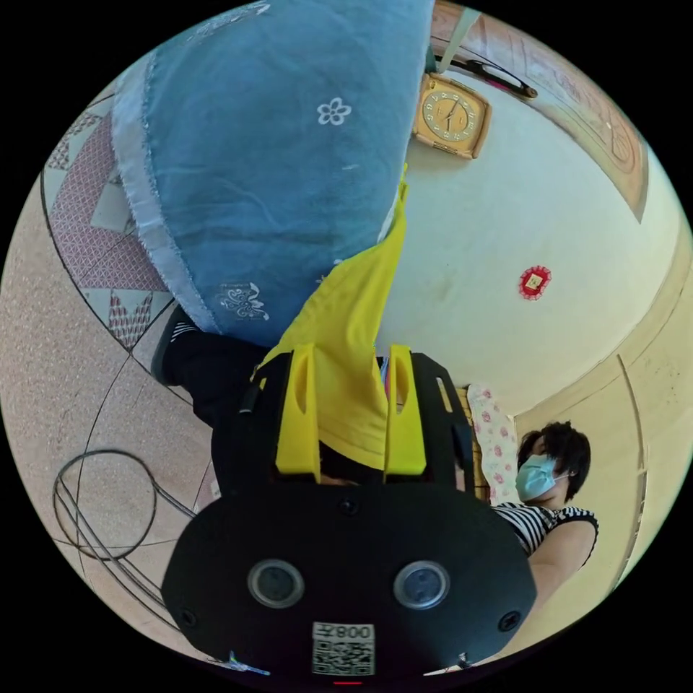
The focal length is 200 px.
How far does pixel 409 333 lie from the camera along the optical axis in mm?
1655

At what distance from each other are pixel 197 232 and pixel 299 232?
0.133m

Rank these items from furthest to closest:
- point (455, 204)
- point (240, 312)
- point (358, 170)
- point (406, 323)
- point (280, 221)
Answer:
point (406, 323)
point (455, 204)
point (240, 312)
point (280, 221)
point (358, 170)

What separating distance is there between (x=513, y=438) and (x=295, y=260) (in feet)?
8.824

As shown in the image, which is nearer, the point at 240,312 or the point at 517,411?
the point at 240,312

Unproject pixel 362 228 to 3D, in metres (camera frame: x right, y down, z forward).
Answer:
(0.012, -0.105, 0.154)

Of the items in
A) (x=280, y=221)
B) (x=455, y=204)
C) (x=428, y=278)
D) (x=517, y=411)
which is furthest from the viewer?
(x=517, y=411)

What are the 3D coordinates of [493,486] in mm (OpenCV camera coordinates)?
(1377, 1279, 1358)

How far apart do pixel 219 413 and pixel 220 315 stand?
0.509 ft

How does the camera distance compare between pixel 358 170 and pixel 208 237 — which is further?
pixel 208 237

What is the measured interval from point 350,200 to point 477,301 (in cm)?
145.4

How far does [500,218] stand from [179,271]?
135.5 centimetres

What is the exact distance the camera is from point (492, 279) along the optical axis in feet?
3.520

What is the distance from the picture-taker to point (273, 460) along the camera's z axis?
0.205 feet

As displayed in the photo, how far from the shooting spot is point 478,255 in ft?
3.237

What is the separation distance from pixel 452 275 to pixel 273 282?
4.167ft

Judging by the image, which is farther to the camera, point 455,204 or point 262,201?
point 455,204

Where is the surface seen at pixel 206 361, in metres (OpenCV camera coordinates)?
(-0.241, 0.017, 0.292)

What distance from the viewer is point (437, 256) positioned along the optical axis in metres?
1.077

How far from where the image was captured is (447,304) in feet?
4.393

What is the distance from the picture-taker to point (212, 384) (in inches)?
10.70

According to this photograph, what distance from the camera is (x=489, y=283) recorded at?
3.620 feet

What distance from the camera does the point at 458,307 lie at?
1.321m
